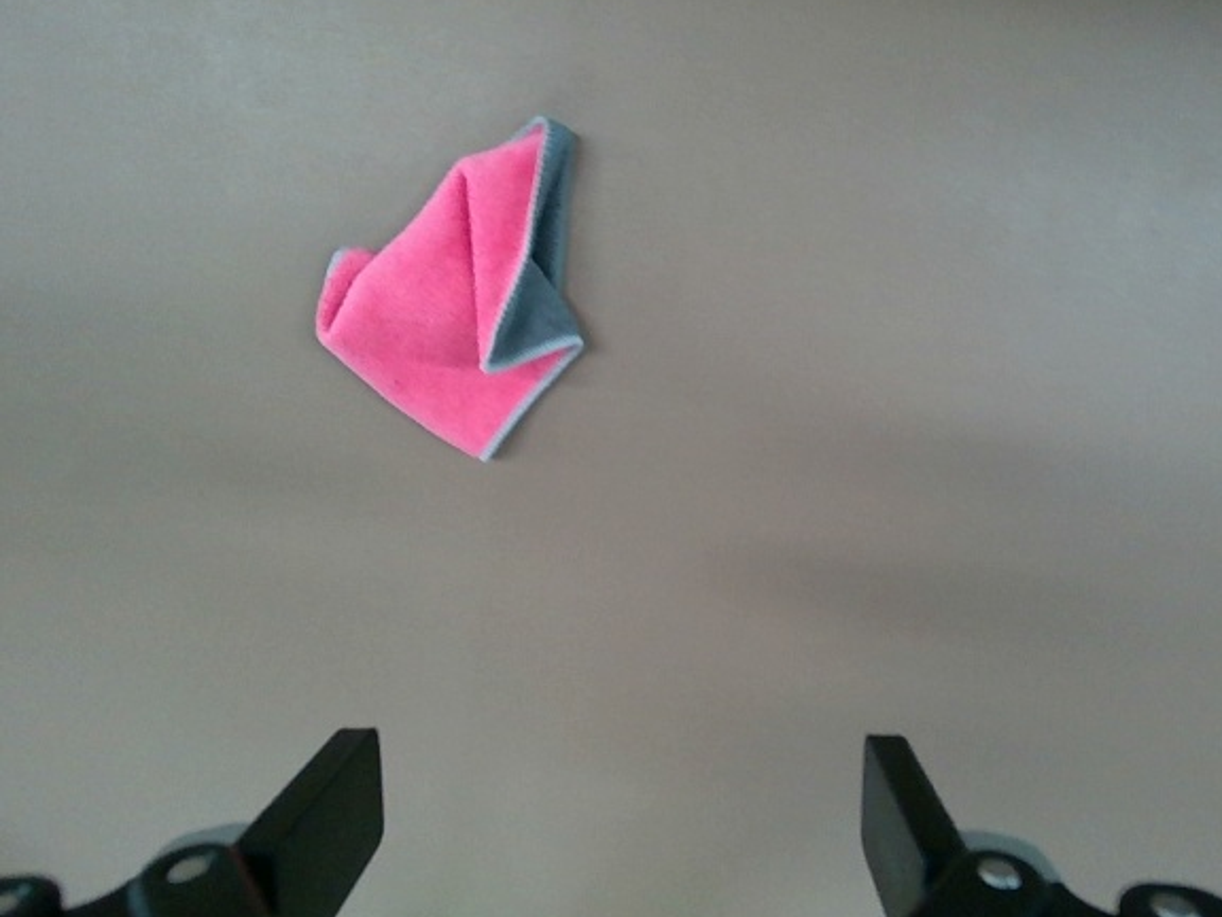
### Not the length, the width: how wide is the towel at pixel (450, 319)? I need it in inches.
4.9 in.

